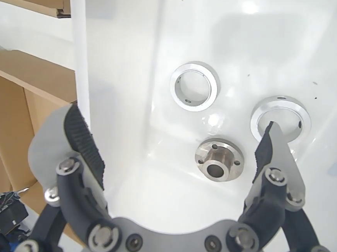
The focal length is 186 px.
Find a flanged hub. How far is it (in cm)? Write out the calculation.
Position in the image: (218, 163)
Edges: (195, 160), (244, 160)
Span in pixels = 244 − 195 = 49 px
Real span ≈ 5.5 cm
Distance from the camera = focal length × real span ÷ span in pixels = 186 × 5.5 ÷ 49 = 20.9 cm
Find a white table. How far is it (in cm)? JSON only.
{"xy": [280, 4], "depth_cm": 14.0}
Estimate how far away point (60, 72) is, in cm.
24.4
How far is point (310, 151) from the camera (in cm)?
17.4
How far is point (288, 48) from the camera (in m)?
0.15
